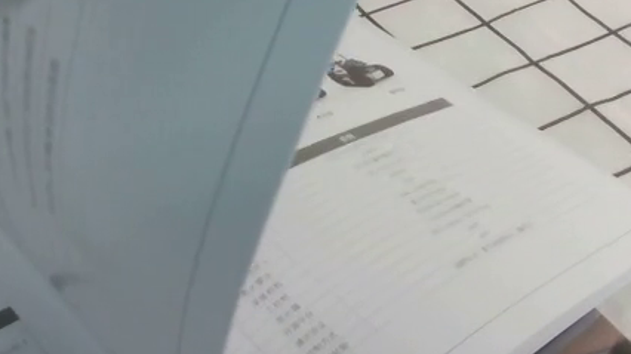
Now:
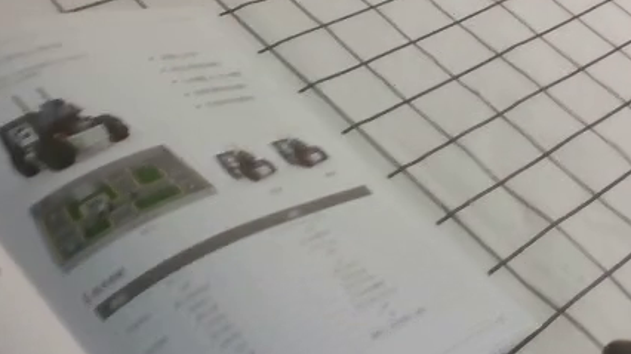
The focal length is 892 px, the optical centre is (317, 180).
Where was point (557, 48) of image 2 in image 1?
out of view
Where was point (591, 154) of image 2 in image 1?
out of view
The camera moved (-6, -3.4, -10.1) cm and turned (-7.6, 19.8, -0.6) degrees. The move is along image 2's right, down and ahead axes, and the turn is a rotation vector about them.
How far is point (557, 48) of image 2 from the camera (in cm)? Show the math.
Match in image 1: out of view, so can't triangulate
Depth ≈ 66.3 cm
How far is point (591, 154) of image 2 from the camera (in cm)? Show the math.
Match in image 1: out of view, so can't triangulate
Depth ≈ 59.0 cm
